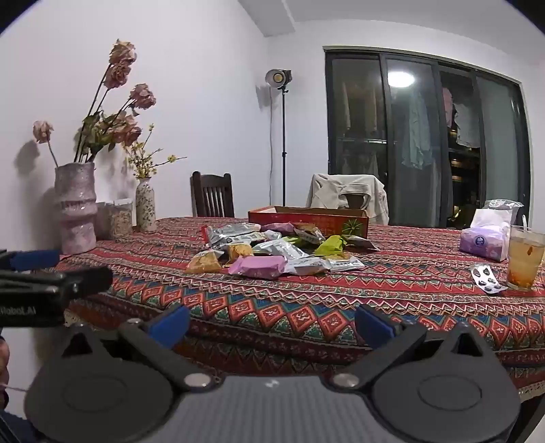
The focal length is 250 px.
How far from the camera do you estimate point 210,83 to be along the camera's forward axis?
1270 mm

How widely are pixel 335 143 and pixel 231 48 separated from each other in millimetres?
1264

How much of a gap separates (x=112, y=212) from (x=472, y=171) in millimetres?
3671

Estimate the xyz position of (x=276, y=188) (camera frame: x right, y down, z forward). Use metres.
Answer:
(0.028, -0.499, 2.166)

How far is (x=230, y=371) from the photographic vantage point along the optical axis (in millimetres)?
276

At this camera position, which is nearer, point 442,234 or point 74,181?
point 74,181

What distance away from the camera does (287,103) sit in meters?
2.056

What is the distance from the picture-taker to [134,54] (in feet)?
1.326

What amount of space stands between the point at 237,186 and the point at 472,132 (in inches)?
112.88

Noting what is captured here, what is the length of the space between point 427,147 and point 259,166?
1806 millimetres

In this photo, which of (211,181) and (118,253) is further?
(211,181)

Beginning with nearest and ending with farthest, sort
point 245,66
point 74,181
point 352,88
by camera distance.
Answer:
point 74,181
point 245,66
point 352,88

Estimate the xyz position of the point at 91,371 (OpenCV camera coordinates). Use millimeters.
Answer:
(-48, 33, 48)

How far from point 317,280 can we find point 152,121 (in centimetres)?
97.9

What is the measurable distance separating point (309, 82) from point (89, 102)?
200.2 centimetres

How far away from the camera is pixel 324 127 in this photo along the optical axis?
2057 mm

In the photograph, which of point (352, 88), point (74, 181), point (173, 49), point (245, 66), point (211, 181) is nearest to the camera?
point (74, 181)

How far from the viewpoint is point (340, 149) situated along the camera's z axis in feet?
7.367

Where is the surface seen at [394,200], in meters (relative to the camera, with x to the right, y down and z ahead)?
(1.250, -0.471, 2.364)

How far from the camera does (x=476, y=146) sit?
214.2 cm

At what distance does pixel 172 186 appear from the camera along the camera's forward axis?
1.092 m

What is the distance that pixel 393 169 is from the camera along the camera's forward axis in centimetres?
208.2
